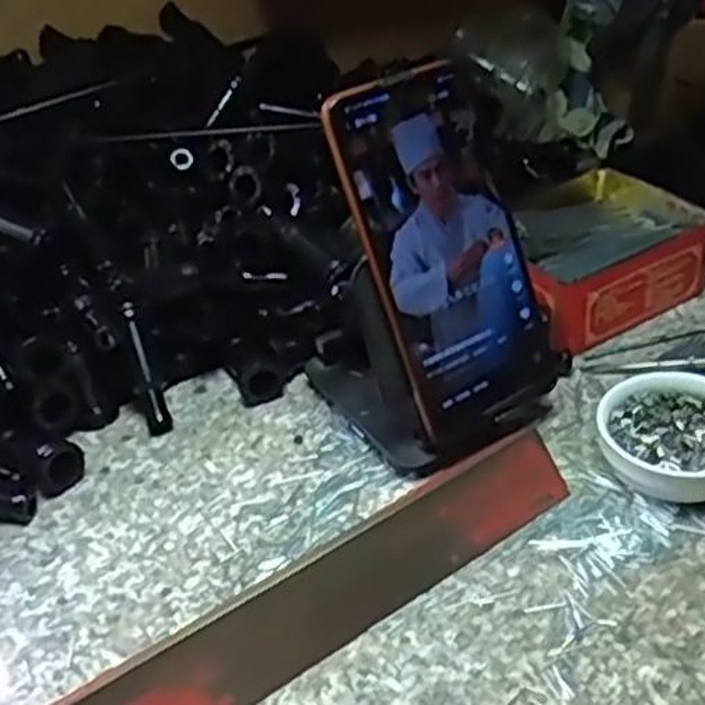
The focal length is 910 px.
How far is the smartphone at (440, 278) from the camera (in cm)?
41.8
